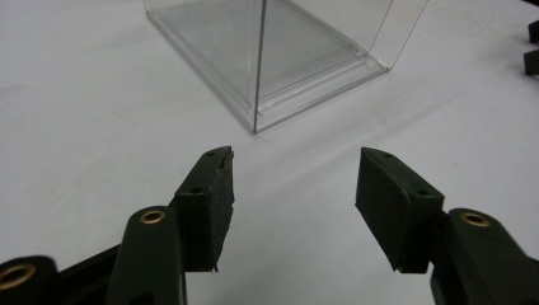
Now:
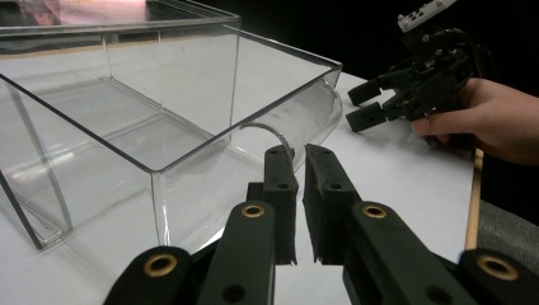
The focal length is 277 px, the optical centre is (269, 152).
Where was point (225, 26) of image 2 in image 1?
out of view
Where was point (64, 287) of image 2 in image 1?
[272, 166]
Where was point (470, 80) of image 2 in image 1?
out of view
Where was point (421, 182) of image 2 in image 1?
out of view
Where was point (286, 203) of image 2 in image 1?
on the gripper
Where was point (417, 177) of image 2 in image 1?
out of view
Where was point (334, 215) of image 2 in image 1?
on the gripper
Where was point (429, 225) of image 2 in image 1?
out of view
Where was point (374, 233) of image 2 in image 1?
on the gripper
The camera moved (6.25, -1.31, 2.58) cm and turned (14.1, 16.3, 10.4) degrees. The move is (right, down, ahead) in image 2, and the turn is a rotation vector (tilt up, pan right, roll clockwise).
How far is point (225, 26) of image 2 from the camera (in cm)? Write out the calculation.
In image 1: out of view, so can't triangulate
Depth: about 18.8 cm
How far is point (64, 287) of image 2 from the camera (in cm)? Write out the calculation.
In image 1: (272, 166)
Lens distortion: small
Without the rotation = (272, 166) rotated by (-14.1, -16.3, -10.4) degrees = (199, 245)
Disparity in x = 199 - 64 = 135 px
Pixels from centre = 199 - 269 = -70 px
Depth = (focal length * move right - pixels from centre * move ahead) / disparity = (277 * 6.25 - (-70) * 2.58) / 135 = (1731.25 - (-180.6)) / 135 = 1911.85 / 135 = 14.2 cm
